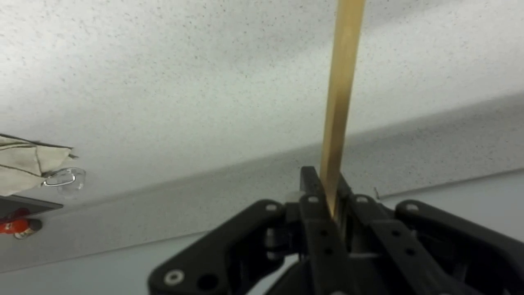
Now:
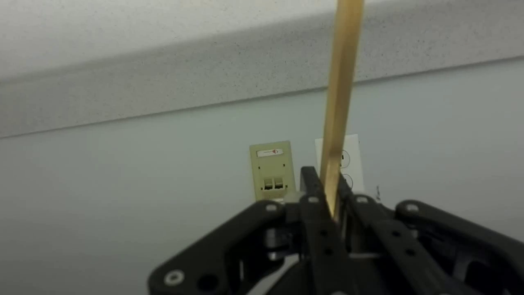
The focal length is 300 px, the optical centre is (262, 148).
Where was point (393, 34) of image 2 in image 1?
[449, 142]
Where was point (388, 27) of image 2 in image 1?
[443, 136]
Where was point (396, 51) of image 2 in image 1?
[457, 157]
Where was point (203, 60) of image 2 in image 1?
[266, 176]
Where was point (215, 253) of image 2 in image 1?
on the gripper
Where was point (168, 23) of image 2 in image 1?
[240, 146]
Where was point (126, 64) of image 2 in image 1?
[197, 183]
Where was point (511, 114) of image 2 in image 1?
out of view
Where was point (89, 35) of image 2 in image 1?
[173, 161]
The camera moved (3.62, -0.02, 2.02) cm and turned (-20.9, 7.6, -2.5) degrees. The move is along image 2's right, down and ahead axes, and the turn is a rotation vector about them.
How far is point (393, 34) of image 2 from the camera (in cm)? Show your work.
Same point in image 1: (449, 142)
Lens distortion: small
Corrected for the turn = (449, 142) rotated by (20.9, -7.6, 2.5) degrees = (411, 39)
Shift in x = 411 − 393 = 18 px
Pixels from centre = 411 − 262 = 149 px
Depth = (focal length × move right − pixels from centre × move ahead) / shift = (300 × 3.62 − 149 × 2.02) / 18 = (1086 − 300.98) / 18 = 785.02 / 18 = 43.6 cm
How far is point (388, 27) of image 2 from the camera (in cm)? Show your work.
Same point in image 1: (443, 136)
Lens distortion: small
Corrected for the turn = (443, 136) rotated by (20.9, -7.6, 2.5) degrees = (406, 32)
Shift in x = 406 − 388 = 18 px
Pixels from centre = 406 − 262 = 144 px
Depth = (focal length × move right − pixels from centre × move ahead) / shift = (300 × 3.62 − 144 × 2.02) / 18 = (1086 − 290.88) / 18 = 795.12 / 18 = 44.2 cm
